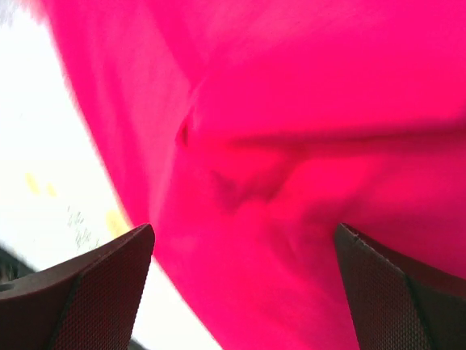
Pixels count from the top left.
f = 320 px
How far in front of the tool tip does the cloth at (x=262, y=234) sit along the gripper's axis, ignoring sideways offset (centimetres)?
The cloth at (x=262, y=234): 1.2 centimetres.
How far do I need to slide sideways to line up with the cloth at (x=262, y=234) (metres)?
From here, 0.010 metres to the right.
